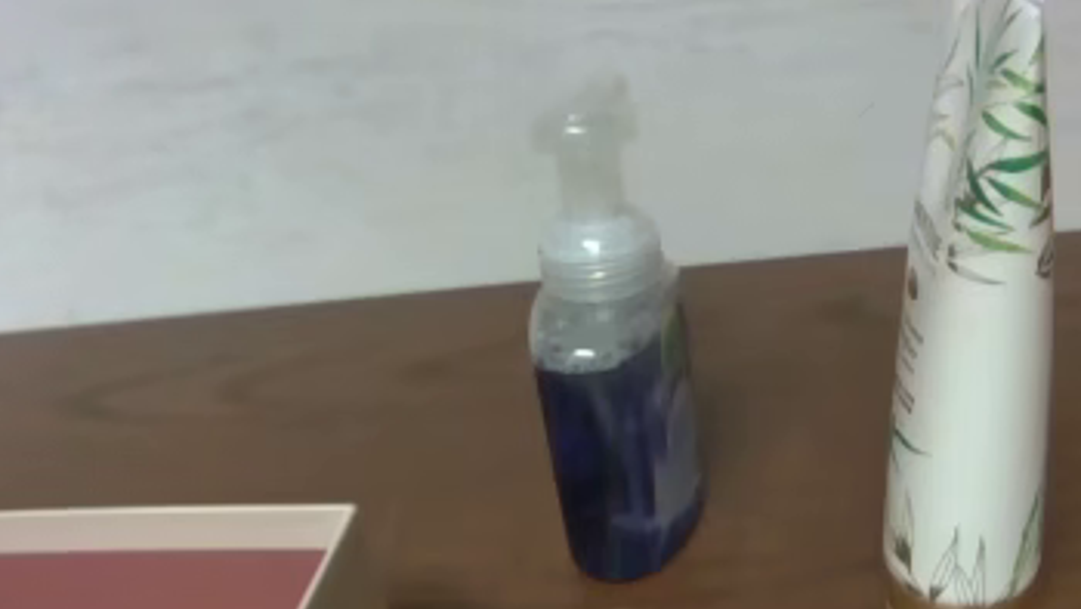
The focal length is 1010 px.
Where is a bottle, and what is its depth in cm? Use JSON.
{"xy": [609, 332], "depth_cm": 32.6}
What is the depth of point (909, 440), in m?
0.292
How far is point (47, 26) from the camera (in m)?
0.523
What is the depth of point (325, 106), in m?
0.546
